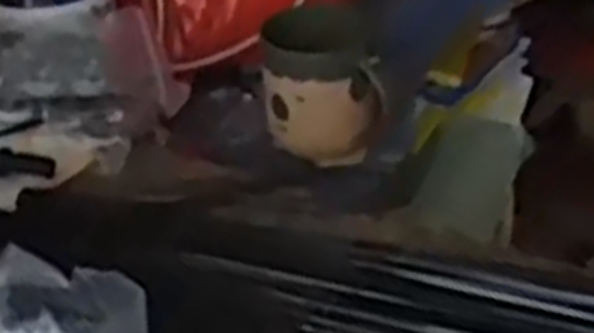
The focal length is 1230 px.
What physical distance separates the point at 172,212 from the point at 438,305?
0.18m

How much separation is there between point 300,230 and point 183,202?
76mm

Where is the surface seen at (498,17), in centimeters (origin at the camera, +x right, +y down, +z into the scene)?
(21.2, -15.8, 132.2)

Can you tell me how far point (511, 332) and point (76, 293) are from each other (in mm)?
225

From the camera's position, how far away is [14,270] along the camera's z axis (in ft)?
2.00

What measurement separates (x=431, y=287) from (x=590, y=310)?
82 mm

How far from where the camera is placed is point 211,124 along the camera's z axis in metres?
1.00

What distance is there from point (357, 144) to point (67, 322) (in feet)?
1.05

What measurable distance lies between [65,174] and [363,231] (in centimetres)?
21.4

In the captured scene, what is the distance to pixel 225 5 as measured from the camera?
3.169 ft

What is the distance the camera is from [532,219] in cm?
153.4

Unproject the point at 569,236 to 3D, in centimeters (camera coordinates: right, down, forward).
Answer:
(33.3, 8.4, 156.6)

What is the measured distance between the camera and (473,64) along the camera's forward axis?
55.90 inches

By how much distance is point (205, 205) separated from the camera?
0.77 meters

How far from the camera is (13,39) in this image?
2.803ft

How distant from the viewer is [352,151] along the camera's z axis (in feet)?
3.01

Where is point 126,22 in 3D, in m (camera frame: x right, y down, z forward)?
(-0.131, -0.111, 0.933)

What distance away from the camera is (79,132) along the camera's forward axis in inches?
33.41
